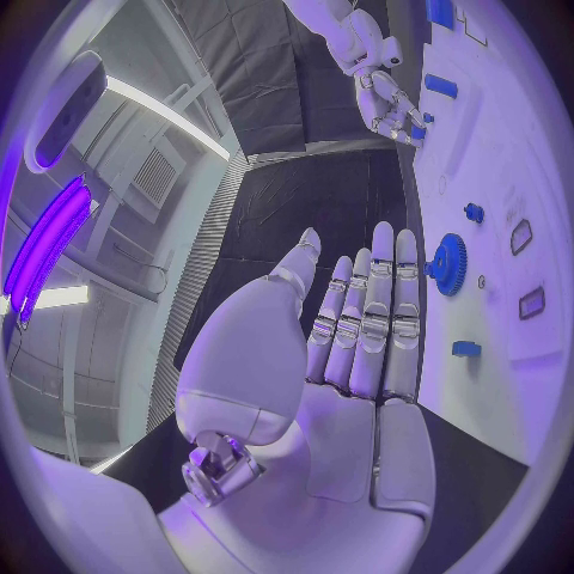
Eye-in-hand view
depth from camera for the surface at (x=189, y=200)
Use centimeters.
155.4 centimeters
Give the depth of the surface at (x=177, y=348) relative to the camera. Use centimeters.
109.1 centimeters
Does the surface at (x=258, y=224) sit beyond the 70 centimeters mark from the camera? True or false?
True
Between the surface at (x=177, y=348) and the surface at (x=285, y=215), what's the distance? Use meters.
1.165 meters
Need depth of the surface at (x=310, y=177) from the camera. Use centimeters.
96.5 centimeters
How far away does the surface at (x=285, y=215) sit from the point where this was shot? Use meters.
0.967 meters
